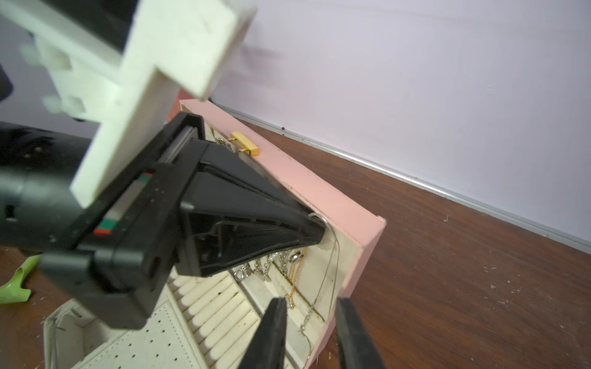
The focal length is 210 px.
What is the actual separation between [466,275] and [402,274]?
10.9 cm

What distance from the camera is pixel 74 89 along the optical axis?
73mm

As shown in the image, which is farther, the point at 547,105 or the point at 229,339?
the point at 547,105

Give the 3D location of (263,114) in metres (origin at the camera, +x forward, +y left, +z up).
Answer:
(0.678, 0.130, 0.217)

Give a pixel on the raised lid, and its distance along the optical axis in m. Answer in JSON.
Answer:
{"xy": [319, 198], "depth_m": 0.129}

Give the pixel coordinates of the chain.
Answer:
(337, 261)

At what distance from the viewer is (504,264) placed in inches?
14.36

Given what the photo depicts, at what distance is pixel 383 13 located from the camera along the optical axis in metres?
0.37

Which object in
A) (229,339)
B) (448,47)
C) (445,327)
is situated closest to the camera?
(229,339)

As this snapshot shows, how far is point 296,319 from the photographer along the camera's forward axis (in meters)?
0.22

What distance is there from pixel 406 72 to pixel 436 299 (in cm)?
37.8

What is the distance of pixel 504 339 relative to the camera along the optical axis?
0.29 meters

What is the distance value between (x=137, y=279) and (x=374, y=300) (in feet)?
1.07

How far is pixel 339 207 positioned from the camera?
0.13 m

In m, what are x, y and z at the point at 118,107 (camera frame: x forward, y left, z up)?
(0.070, 0.063, 0.025)

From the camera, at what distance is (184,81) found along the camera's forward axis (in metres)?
0.07

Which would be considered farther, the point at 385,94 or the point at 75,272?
the point at 385,94

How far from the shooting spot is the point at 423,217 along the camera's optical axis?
431mm

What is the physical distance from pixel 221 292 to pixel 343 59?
1.541ft
